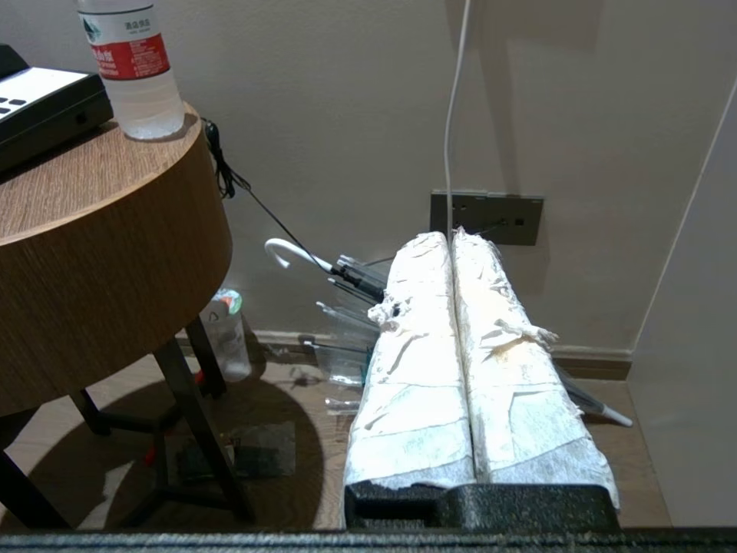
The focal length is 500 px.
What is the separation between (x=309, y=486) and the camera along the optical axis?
2.841ft

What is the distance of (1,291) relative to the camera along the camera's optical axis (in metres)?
0.39

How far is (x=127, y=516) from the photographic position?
0.81 metres

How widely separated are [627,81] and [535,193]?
206mm

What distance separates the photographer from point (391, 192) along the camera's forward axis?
81.3 cm

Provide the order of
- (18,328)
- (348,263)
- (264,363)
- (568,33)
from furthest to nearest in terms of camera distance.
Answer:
1. (264,363)
2. (348,263)
3. (568,33)
4. (18,328)

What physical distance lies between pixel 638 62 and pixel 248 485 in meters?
0.91

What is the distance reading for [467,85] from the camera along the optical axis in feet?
2.26

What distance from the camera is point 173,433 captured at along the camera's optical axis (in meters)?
0.97

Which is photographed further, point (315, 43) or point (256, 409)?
point (256, 409)

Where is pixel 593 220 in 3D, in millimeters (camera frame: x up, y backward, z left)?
(93, -797, -374)

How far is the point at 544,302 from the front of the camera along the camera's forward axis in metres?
0.92

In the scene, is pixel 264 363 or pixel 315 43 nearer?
pixel 315 43

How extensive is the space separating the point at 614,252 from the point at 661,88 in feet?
0.93

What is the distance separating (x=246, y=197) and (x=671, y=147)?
2.230 feet

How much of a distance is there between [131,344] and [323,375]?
0.62m

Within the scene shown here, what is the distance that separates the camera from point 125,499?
88.2cm

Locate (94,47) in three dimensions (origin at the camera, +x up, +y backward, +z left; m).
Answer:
(0.220, -0.490, 0.262)

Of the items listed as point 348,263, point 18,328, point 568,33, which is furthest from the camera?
point 348,263

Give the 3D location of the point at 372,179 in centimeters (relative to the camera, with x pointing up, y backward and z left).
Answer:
(15.7, -80.3, -0.7)

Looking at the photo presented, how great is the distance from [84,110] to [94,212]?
199mm

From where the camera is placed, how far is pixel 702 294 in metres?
0.70

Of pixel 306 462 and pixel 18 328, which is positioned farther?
pixel 306 462
